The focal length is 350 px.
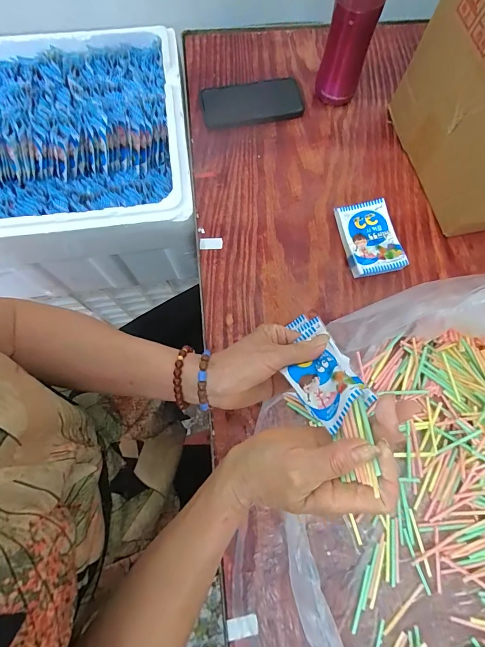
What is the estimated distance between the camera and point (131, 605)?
0.32 metres

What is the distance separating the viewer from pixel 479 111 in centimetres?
36.6

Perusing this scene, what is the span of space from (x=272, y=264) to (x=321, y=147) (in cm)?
22.6

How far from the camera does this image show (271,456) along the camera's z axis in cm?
27.0

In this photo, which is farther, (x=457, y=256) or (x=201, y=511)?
(x=457, y=256)

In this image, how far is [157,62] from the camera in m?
0.58

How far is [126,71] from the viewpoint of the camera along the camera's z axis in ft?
1.95

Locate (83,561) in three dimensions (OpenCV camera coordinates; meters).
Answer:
(-0.128, 0.190, 0.311)

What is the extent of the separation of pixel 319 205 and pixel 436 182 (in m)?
0.17

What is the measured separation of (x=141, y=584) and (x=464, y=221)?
55.1 cm

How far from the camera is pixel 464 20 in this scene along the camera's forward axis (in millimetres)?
349

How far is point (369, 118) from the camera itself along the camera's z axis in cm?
54.3

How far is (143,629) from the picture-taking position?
0.30m

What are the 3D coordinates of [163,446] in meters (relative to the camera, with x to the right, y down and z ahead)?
(-0.104, 0.159, 0.486)

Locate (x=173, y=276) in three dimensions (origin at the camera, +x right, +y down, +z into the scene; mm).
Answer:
(-134, -98, 681)

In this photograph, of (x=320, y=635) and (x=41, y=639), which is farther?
(x=320, y=635)

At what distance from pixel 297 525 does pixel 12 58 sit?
878 mm

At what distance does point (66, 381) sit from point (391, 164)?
54.4cm

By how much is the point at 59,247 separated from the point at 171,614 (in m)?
0.47

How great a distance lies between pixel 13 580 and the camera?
205mm

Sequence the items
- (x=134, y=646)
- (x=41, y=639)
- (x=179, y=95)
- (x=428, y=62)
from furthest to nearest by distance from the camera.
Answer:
(x=179, y=95)
(x=428, y=62)
(x=134, y=646)
(x=41, y=639)

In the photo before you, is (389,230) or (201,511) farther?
(389,230)

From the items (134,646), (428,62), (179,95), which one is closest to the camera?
(134,646)
